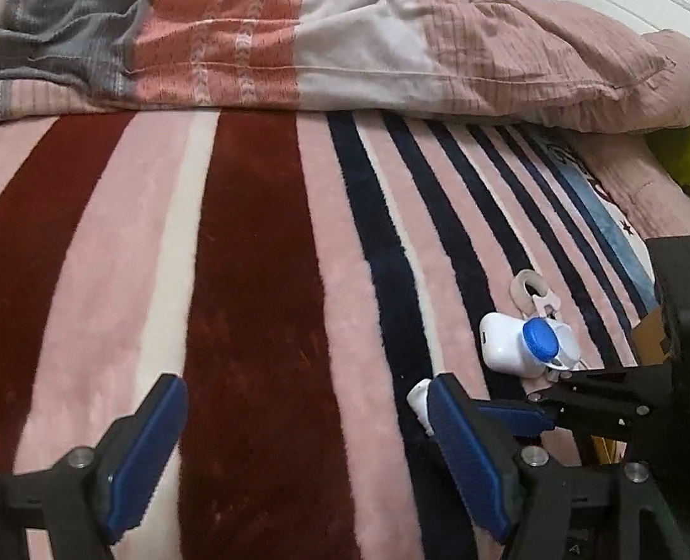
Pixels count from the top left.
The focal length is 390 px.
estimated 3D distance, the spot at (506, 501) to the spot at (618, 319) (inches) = 13.9
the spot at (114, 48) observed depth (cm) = 25.3
